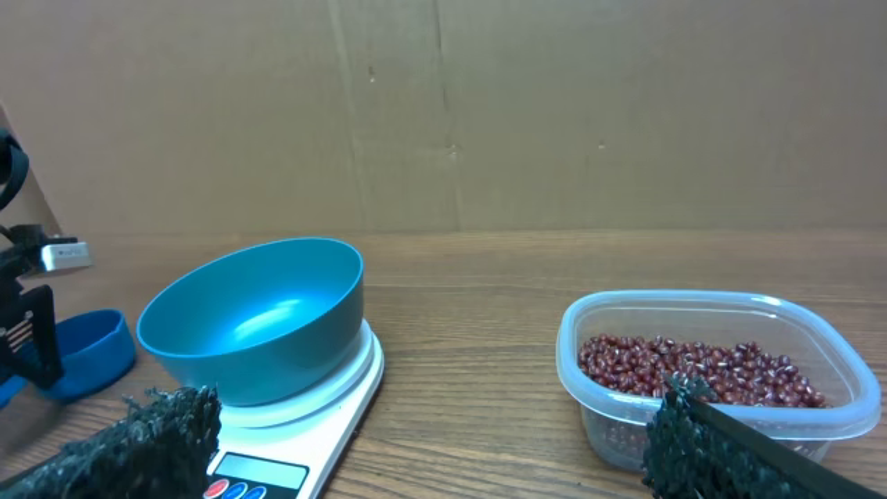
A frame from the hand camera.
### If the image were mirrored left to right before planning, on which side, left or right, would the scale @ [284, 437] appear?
Right

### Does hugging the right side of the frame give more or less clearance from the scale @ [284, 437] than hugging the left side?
More

